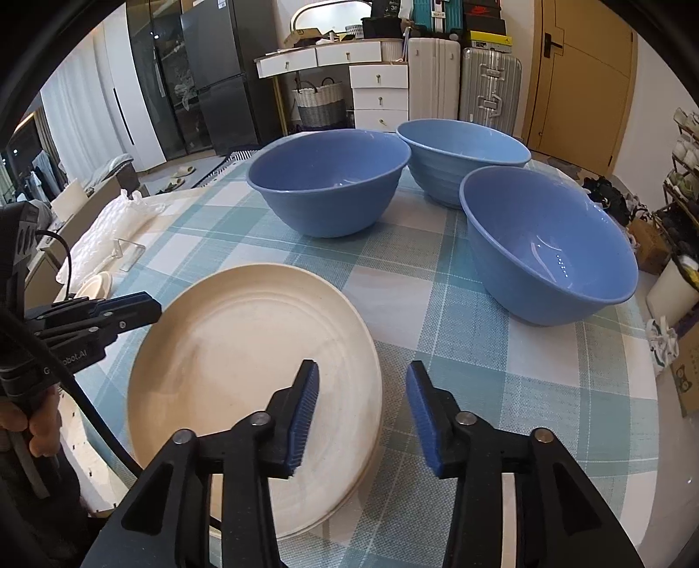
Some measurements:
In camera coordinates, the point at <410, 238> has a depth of 28.4 centimetres.
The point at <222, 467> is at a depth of 6.3 centimetres.
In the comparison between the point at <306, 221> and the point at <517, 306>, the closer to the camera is the point at <517, 306>.
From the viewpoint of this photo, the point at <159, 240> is 32.8 centimetres away.
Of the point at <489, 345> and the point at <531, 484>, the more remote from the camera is the point at <489, 345>.
